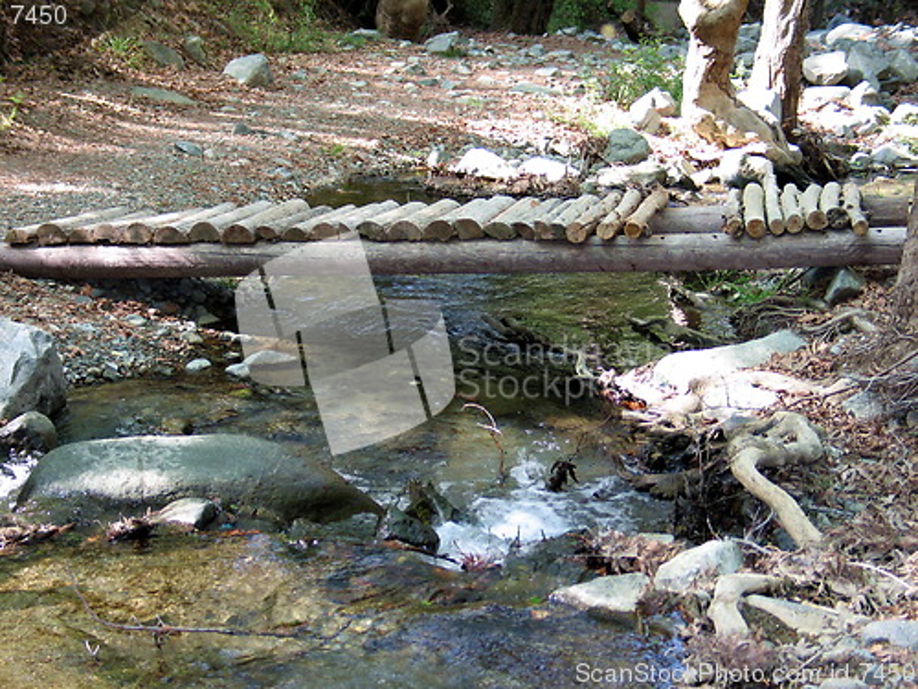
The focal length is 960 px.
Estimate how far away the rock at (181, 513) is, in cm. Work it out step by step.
Edges: (152, 515), (217, 515)
Actual size ~ 27.9 cm
Size in pixels = 217 - 152 = 65 px
Depth = focal length * actual size / size in pixels = 960 * 27.9 / 65 = 412.1 cm
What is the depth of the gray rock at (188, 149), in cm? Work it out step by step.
Edges: (173, 143), (203, 153)
Actual size ~ 31.9 cm
Size in pixels = sqrt((203 - 173)**2 + (153 - 143)**2) = 32 px
Depth = focal length * actual size / size in pixels = 960 * 31.9 / 32 = 957.0 cm
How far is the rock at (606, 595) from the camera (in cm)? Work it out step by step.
Edges: (550, 595), (648, 585)
Actual size ~ 36.9 cm
Size in pixels = sqrt((648 - 550)**2 + (595 - 585)**2) = 99 px
Depth = focal length * actual size / size in pixels = 960 * 36.9 / 99 = 357.8 cm
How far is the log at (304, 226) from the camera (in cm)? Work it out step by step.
Edges: (286, 241), (327, 206)
Actual size ~ 34.3 cm
Size in pixels = sqrt((327 - 286)**2 + (241 - 206)**2) = 54 px
Depth = focal length * actual size / size in pixels = 960 * 34.3 / 54 = 609.8 cm
